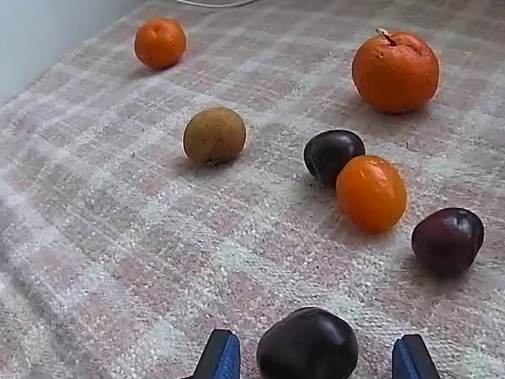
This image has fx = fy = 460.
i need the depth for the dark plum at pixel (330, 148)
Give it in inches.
From the viewpoint of this photo, the dark plum at pixel (330, 148) is 7.0 in away.
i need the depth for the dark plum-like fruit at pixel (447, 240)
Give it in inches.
From the viewpoint of this photo, the dark plum-like fruit at pixel (447, 240) is 5.5 in away.
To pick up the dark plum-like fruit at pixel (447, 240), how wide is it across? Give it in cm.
A gripper closing on the dark plum-like fruit at pixel (447, 240) needs an opening of about 2.3 cm.
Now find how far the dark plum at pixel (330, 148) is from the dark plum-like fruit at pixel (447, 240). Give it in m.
The Euclidean distance from the dark plum-like fruit at pixel (447, 240) to the dark plum at pixel (330, 148) measures 0.062 m.
